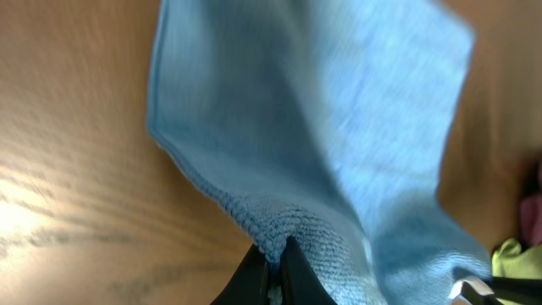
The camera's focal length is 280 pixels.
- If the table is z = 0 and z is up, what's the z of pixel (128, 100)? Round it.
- 0.00 metres.
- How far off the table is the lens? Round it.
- 0.18 metres.
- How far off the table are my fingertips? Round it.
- 0.10 metres.
